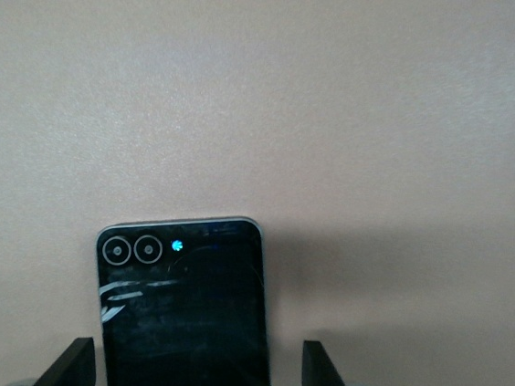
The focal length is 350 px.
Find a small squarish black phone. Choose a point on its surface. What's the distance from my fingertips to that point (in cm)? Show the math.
Where the fingertips would meet: pixel (201, 349), depth ≈ 16.4 cm
Small squarish black phone: pixel (183, 287), depth ≈ 15.6 cm
Forward = object depth - fingertip depth = 15.6 - 16.4 = -0.8 cm
Right of the fingertips ≈ -0.8 cm
Down from the fingertips ≈ -3.0 cm
Straight-line distance = √(forward² + right² + down²) = √((-0.8)² + (-0.8)² + (-3.0)²) = 3.2 cm
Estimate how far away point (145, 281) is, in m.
0.157
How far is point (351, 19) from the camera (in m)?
0.157
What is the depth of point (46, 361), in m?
0.169
